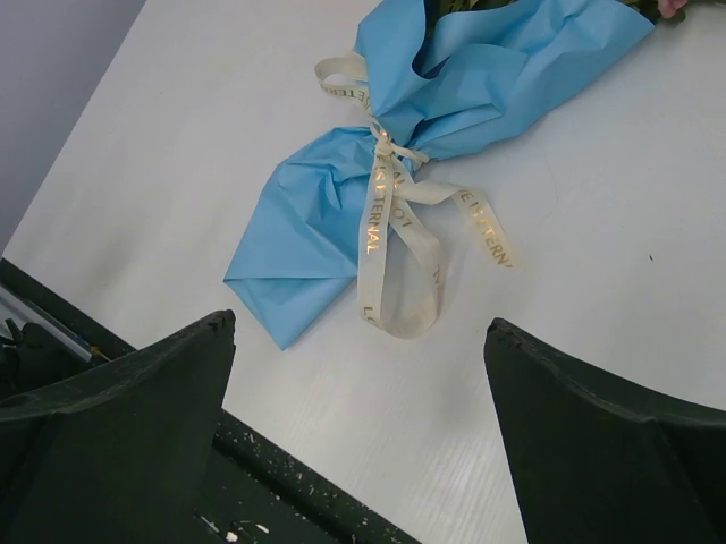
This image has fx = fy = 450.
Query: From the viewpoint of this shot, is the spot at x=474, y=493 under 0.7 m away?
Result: Yes.
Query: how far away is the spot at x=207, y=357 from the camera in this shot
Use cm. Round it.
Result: 12 cm or so.
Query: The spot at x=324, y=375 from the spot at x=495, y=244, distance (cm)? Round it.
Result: Close to 19 cm.
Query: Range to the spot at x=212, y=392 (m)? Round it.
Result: Roughly 0.13 m.
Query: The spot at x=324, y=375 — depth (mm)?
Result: I'd say 412 mm.
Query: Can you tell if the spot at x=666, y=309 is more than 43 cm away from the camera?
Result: No.
